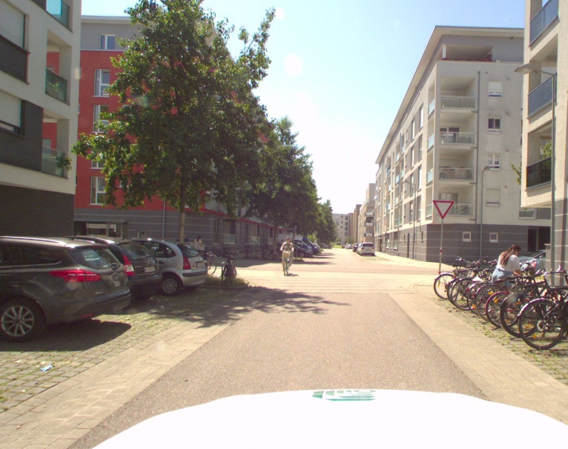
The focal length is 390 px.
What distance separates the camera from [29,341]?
6.25 metres

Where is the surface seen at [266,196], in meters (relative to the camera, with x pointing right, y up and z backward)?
(-1.22, 2.26, -33.30)

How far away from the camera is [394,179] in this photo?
52.4 metres

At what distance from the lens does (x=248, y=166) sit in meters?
13.8

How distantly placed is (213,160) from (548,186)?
11.9 metres

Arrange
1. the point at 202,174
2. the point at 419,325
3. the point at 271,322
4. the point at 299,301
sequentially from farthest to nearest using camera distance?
the point at 202,174, the point at 299,301, the point at 271,322, the point at 419,325

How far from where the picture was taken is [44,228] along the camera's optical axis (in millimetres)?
16219

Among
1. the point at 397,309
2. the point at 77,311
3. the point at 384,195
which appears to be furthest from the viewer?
the point at 384,195

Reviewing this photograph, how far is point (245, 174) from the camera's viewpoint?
14798 millimetres

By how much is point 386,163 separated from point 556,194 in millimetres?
52705

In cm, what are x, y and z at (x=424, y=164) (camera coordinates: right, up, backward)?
(1247, 514, -3313)

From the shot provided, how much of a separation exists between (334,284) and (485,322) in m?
7.72

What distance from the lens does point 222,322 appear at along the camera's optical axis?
770cm

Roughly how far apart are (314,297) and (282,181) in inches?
883

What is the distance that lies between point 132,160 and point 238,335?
889cm

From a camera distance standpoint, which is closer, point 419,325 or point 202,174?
point 419,325

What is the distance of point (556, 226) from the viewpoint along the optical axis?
11.9m

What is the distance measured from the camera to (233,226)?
138 feet

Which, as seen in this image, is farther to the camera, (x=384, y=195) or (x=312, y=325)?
(x=384, y=195)

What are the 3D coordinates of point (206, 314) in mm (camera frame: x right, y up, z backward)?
(-1593, -1930, -8736)

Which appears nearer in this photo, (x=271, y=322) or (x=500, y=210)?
(x=271, y=322)

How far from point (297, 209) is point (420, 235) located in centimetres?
1130

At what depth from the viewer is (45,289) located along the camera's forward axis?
621 centimetres
